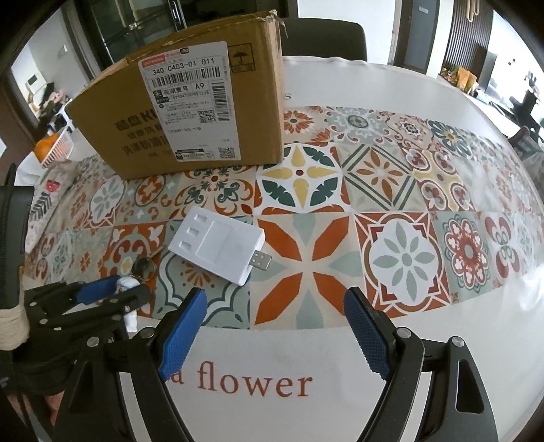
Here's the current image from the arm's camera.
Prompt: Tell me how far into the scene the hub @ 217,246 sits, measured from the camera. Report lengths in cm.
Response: Roughly 16.5cm.

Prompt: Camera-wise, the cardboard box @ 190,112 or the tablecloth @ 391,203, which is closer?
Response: The cardboard box.

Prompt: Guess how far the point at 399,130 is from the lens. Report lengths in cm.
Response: Roughly 24.0cm.

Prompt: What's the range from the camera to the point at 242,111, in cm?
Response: Roughly 15.4cm.

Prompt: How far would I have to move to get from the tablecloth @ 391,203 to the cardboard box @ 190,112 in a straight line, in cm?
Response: Roughly 20.9cm.

